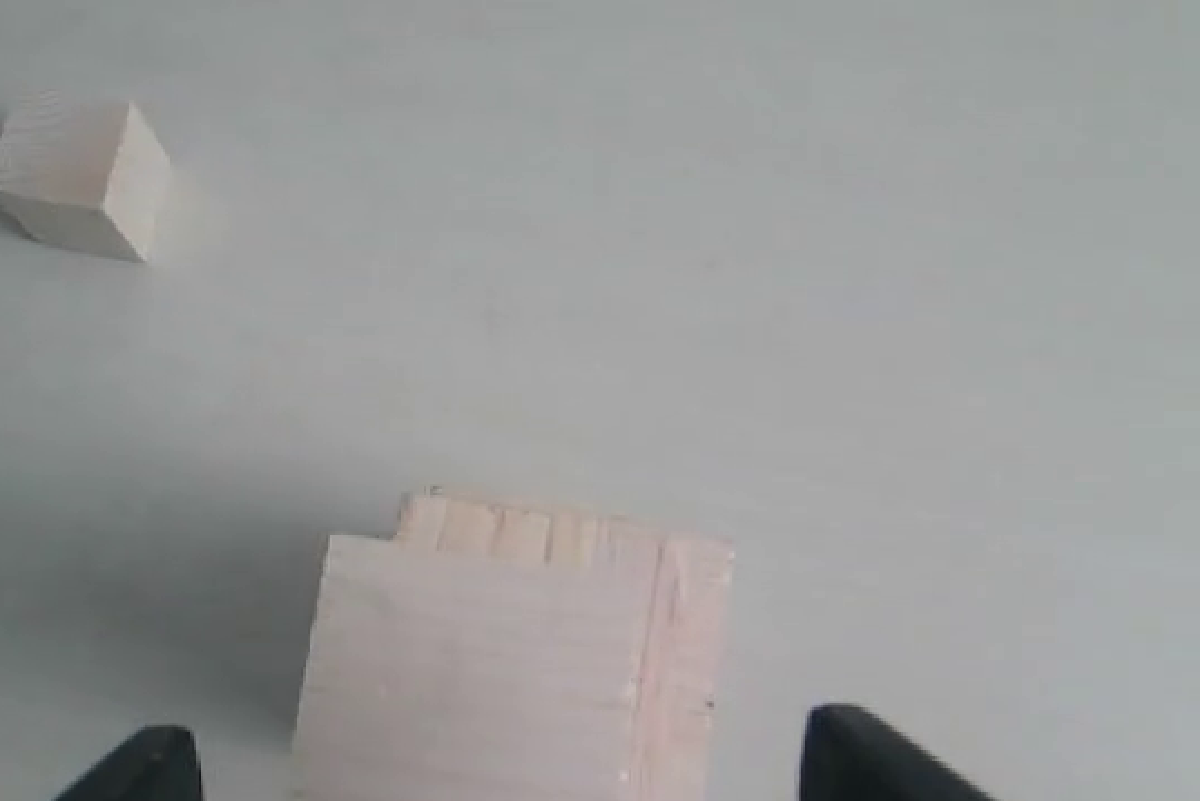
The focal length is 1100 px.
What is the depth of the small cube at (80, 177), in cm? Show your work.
True size ≈ 4.9 cm
Edges: (66, 246), (97, 104)
Size in pixels = √((97 - 66)² + (246 - 104)²) = 145 px
Distance = focal length · true size / size in pixels = 1100 · 4.9 / 145 = 37.2 cm
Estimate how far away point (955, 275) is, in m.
0.377
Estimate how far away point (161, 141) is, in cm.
39.7
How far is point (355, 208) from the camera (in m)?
0.389
